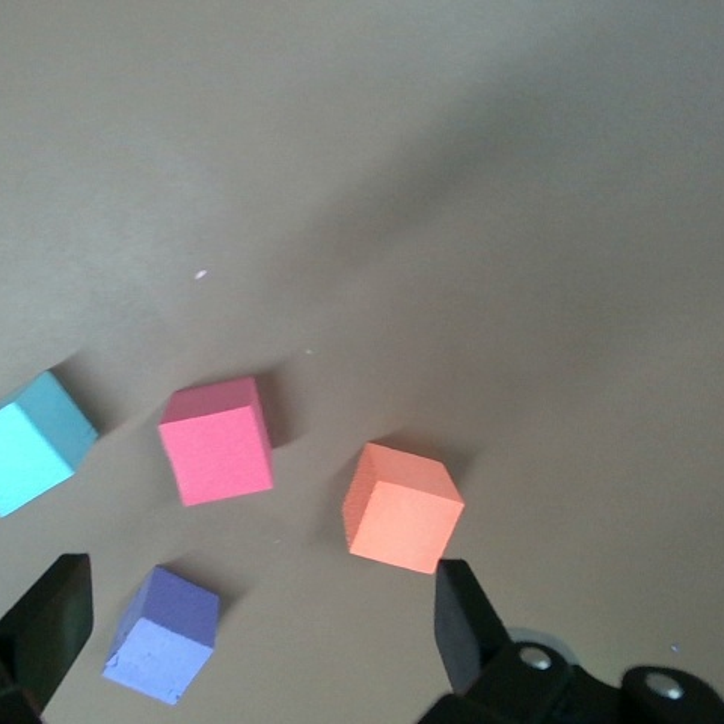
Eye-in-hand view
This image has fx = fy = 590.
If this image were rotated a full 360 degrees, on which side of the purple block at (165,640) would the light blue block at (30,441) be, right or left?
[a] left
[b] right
[a]
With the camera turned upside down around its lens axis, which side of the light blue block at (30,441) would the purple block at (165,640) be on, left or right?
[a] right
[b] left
[b]
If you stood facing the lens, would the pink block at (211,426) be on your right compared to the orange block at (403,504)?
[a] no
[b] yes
[b]
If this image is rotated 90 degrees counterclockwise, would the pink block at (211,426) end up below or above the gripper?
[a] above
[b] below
[b]
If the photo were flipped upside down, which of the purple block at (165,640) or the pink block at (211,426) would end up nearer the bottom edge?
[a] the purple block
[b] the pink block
[b]
